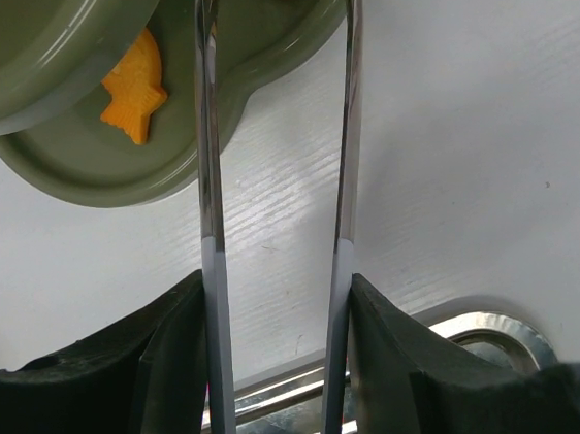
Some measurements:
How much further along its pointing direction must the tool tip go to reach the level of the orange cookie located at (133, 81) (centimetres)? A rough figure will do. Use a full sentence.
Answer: The approach-axis offset between the TCP and the orange cookie located at (133, 81) is 12 centimetres.
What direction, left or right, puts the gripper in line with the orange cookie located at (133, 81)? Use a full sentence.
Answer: The orange cookie located at (133, 81) lies to the gripper's left.
